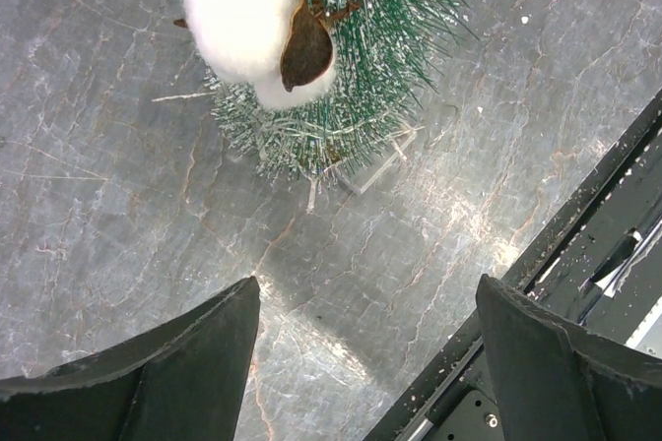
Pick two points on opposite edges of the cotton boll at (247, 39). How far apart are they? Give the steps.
Actual span ~ 2.4 cm
Edge pixels: (194, 39), (287, 39)
Span in pixels = 287 - 194 = 93 px
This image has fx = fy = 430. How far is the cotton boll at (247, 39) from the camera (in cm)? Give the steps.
Distance from the camera = focal length * actual span / span in pixels = 430 * 2.4 / 93 = 11.1 cm
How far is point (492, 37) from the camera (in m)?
0.40
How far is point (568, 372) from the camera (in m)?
0.08
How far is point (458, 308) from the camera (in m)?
0.40
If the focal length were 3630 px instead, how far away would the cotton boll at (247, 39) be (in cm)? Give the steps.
Distance from the camera = focal length * actual span / span in pixels = 3630 * 2.4 / 93 = 93.7 cm
